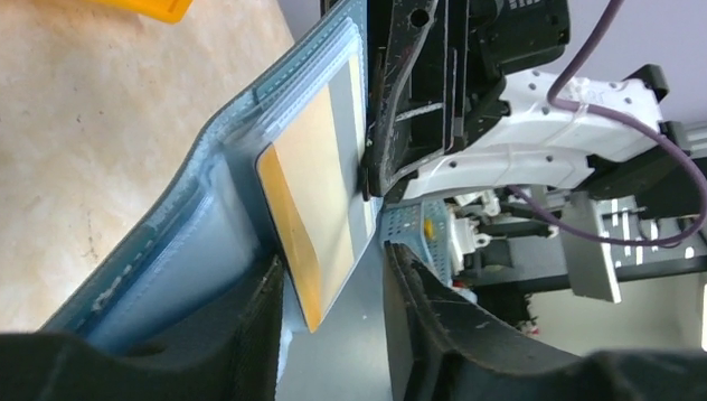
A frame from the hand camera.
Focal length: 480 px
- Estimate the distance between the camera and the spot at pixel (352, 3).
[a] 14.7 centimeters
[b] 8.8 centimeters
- a
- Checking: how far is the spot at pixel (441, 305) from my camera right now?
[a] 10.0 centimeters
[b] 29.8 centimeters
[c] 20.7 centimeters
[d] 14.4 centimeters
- a
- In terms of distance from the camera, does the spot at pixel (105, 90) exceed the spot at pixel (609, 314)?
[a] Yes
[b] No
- b
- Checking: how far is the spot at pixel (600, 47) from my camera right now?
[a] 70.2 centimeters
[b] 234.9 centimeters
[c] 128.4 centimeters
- a
